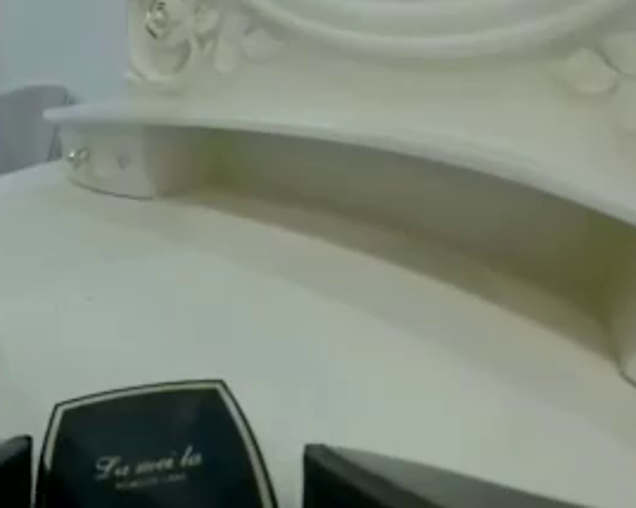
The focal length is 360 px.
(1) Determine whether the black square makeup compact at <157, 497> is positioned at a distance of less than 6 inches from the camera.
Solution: Yes.
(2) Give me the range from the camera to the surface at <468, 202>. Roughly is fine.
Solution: Looks like 28 centimetres.
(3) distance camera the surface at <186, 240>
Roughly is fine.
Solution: I'd estimate 26 centimetres.
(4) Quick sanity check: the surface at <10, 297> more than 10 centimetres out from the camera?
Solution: Yes.
